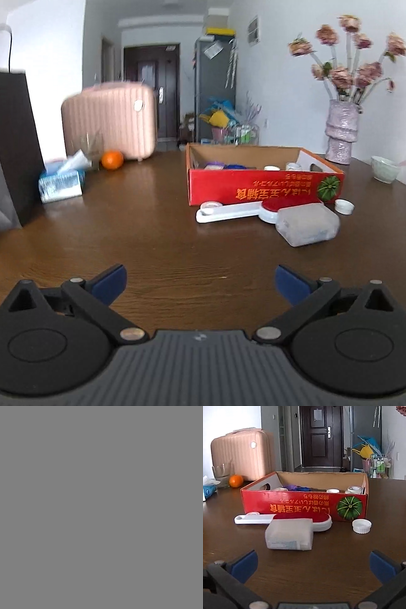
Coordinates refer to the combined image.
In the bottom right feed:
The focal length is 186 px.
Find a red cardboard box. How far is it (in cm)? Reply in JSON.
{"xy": [306, 506], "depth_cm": 44.4}
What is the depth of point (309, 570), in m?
0.287
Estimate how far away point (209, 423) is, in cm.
289.6
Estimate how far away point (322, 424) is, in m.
4.694
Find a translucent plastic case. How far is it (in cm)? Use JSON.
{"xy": [288, 534], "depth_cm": 32.9}
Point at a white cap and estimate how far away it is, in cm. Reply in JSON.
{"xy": [361, 526], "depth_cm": 38.4}
